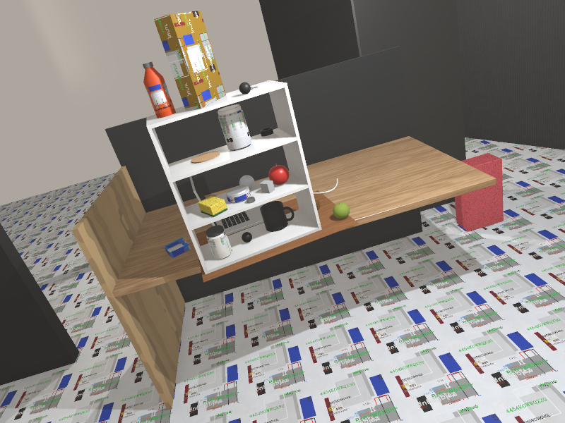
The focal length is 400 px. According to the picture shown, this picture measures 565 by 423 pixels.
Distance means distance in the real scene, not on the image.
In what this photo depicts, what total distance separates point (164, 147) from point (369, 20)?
1.283 metres

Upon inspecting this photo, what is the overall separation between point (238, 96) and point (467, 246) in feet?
5.202

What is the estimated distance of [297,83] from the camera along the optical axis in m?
2.001

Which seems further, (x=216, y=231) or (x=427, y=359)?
(x=427, y=359)

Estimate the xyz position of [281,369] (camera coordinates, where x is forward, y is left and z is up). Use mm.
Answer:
(1744, 5, -687)

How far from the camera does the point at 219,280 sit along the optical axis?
93.20 inches

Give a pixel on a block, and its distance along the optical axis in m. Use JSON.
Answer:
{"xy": [267, 186], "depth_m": 1.416}

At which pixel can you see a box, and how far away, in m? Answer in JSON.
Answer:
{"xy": [191, 58], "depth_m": 1.198}

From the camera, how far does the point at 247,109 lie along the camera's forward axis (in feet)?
6.608

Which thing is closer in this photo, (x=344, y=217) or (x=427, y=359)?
(x=344, y=217)

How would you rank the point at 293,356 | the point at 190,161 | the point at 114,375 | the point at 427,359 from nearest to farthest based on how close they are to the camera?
the point at 190,161 < the point at 427,359 < the point at 293,356 < the point at 114,375

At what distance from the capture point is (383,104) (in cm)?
210.7

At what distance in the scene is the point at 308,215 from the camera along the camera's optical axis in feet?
5.112

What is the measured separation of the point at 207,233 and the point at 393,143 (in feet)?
3.974

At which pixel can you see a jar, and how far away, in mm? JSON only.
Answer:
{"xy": [234, 127], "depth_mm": 1335}

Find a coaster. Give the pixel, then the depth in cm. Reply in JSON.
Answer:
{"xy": [205, 157], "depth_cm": 138.0}

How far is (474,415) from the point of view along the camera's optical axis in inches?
53.27

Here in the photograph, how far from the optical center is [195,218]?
138.6 cm

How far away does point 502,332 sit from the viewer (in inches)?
64.15

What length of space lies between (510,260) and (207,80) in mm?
1697

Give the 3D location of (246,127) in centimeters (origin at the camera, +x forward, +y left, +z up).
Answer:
(136.7, 12.1, 28.4)
